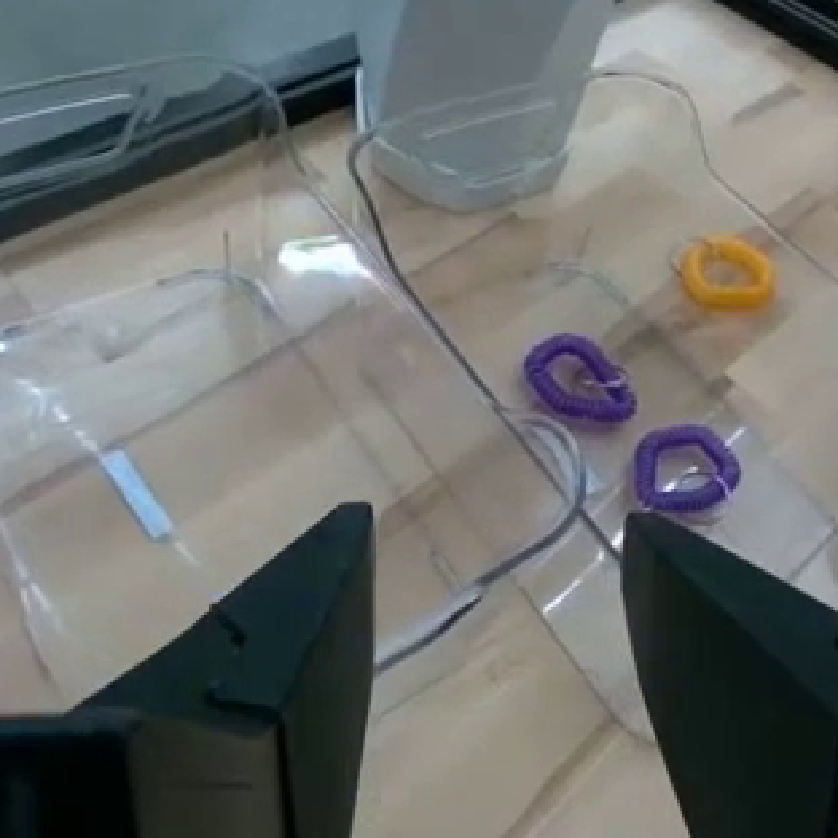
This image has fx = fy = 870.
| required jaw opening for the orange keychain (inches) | 2.1 |
